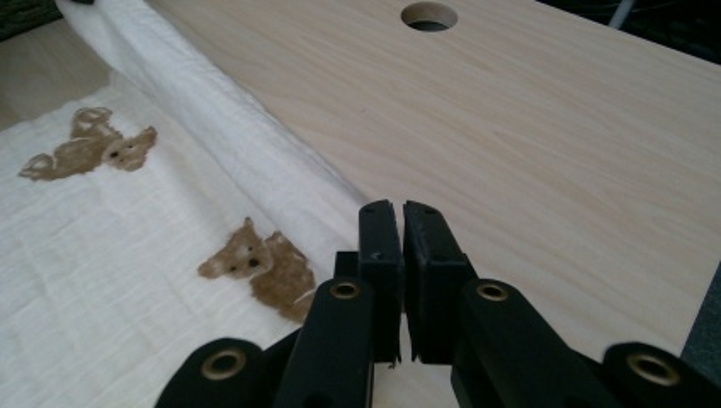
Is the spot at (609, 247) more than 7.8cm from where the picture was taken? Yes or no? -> yes
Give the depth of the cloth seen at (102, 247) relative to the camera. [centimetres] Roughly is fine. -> 20
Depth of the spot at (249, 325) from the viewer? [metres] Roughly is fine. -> 0.18
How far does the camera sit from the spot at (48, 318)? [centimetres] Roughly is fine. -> 18
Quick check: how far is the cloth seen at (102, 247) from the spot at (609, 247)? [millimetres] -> 272
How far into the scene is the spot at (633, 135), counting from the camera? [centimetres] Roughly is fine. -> 24
